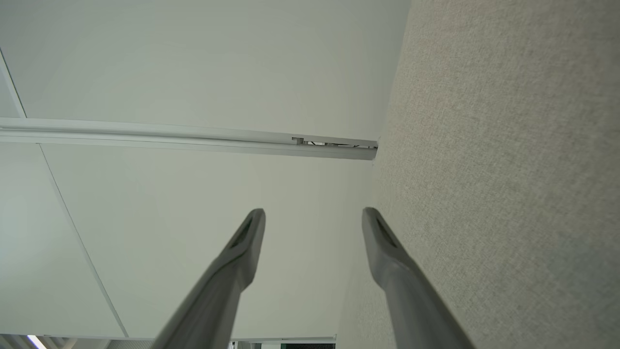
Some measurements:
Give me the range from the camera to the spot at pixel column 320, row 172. roughly 75.4 cm
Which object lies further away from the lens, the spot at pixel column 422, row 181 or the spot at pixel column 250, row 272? the spot at pixel column 422, row 181
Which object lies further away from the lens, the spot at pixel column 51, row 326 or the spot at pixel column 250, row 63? the spot at pixel column 51, row 326
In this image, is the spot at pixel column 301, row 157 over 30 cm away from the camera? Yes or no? yes
